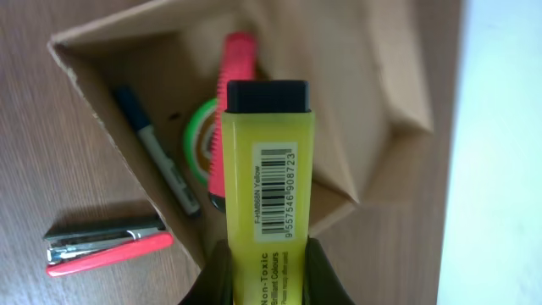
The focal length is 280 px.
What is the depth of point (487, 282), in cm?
42.0
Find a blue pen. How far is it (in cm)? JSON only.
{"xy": [124, 97], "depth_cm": 23.1}
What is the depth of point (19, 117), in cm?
21.5
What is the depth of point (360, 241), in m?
0.393
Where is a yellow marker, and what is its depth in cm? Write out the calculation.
Position in the image: (268, 117)
Opposite edges: (225, 192), (310, 192)
Size in pixels = 310 − 225 = 85 px
Real size ≈ 2.4 cm
Distance from the camera = focal length × real size ÷ size in pixels = 280 × 2.4 ÷ 85 = 7.9 cm
